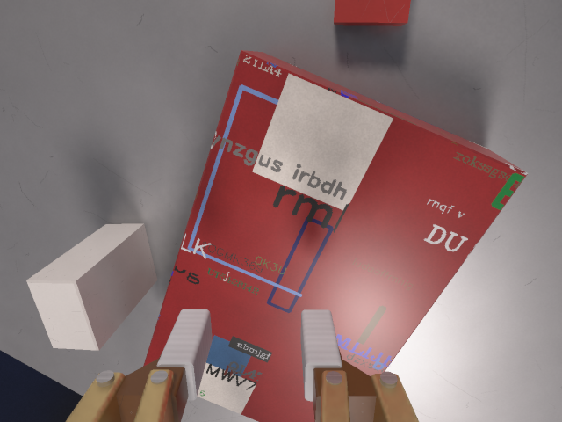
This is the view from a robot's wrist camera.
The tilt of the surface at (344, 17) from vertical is 89 deg.
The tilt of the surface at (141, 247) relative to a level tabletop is 90 deg.
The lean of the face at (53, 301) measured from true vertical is 90 deg.
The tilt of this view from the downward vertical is 24 deg.
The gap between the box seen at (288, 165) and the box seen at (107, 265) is 17 mm.
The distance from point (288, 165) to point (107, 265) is 106 mm.
